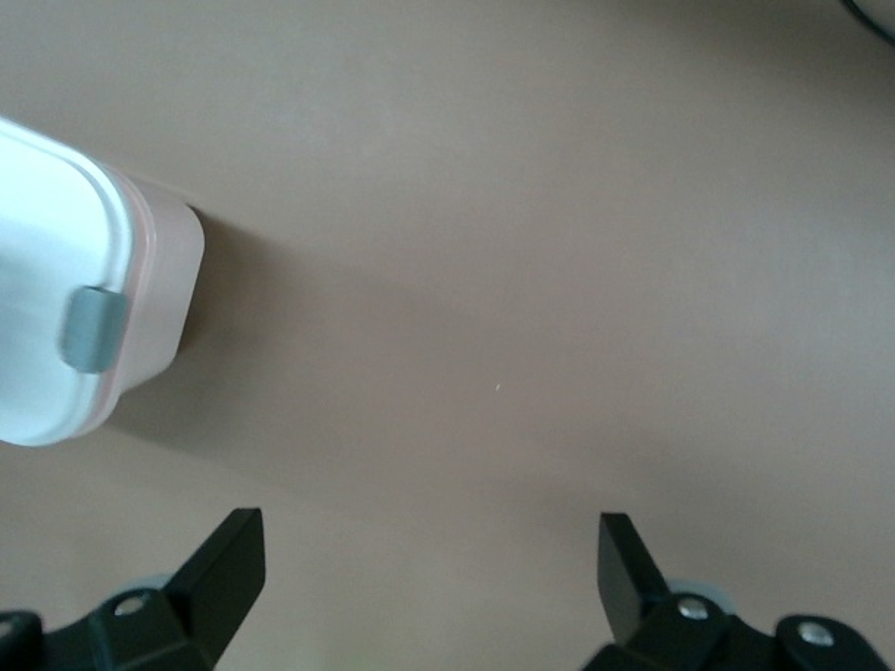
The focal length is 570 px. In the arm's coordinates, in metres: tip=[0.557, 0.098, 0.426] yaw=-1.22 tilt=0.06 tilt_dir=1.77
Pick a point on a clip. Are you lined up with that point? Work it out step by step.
Clip: at (89, 328)
Going straight down, the gripper lands at: (485, 334)
Gap right in the image: about -0.311 m
Gap up in the image: about 0.027 m
Image right, in the arm's axes = (cos(yaw), sin(yaw)) = (cos(-1.22), sin(-1.22)) = (0.344, -0.939)
Image up, in the arm's axes = (-sin(yaw), cos(yaw)) = (0.939, 0.344)
Move = gap right * image right + gap up * image up = -0.311 * (0.344, -0.939) + 0.027 * (0.939, 0.344) = (-0.082, 0.301) m
Target = tip + move = (0.557, 0.098) + (-0.082, 0.301) = (0.475, 0.399) m
Length of the move = sqrt((-0.082)^2 + 0.301^2) = 0.312 m
Lined up (within 0.02 m)? 0.312 >= 0.02, so no
